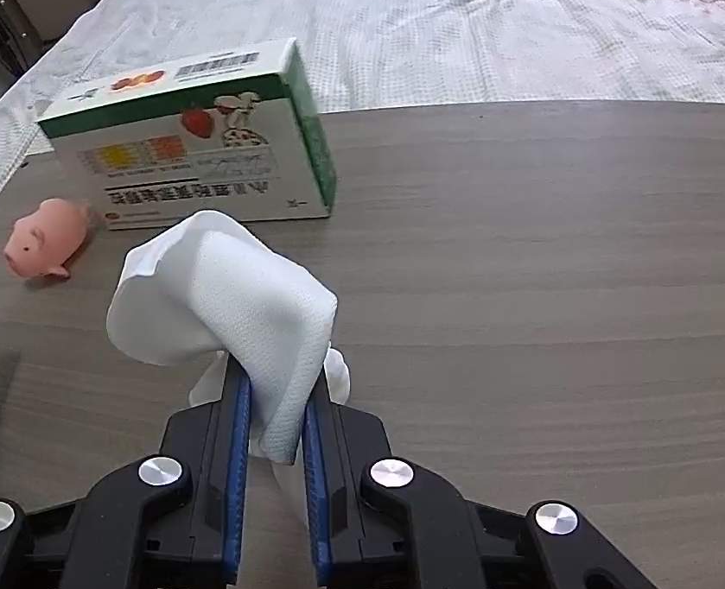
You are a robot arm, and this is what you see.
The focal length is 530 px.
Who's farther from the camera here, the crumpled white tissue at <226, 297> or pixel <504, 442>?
pixel <504, 442>
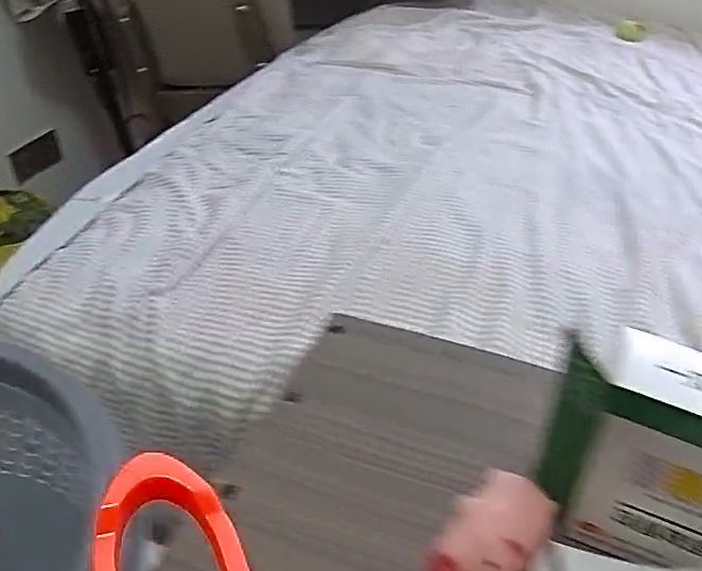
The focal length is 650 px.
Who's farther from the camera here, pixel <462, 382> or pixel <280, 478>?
pixel <462, 382>
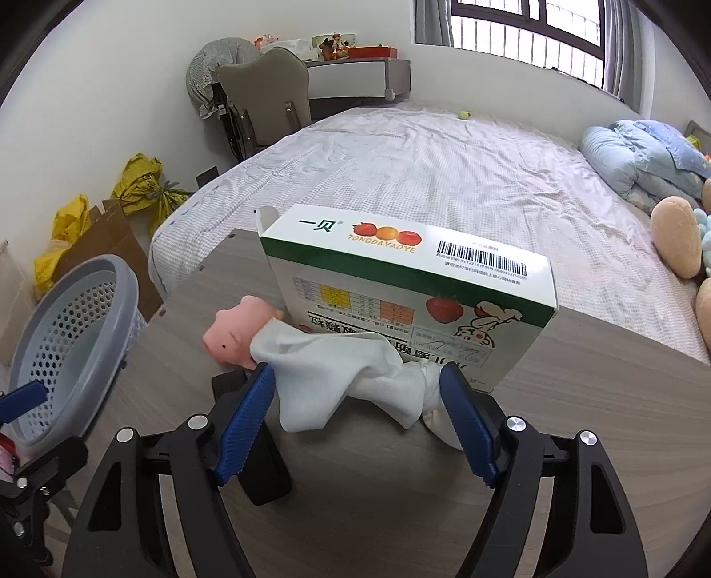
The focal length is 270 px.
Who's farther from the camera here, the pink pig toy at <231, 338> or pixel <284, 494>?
pink pig toy at <231, 338>
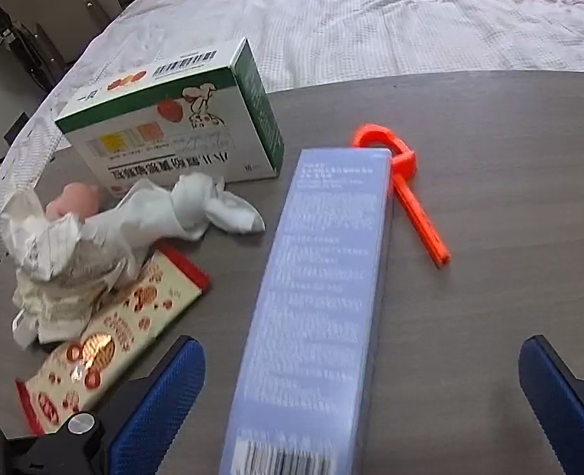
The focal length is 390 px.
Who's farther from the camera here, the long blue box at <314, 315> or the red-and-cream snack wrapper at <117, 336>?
red-and-cream snack wrapper
